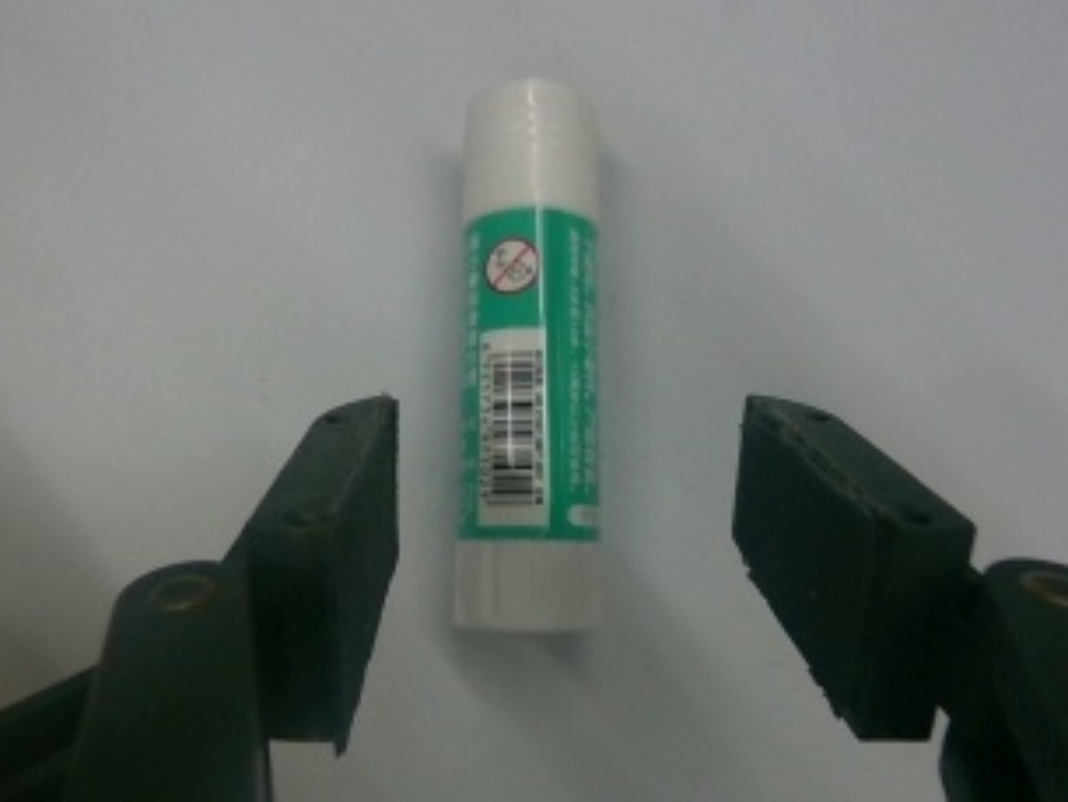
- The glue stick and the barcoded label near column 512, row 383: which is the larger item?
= glue stick
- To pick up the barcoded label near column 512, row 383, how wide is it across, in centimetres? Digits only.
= 1.0
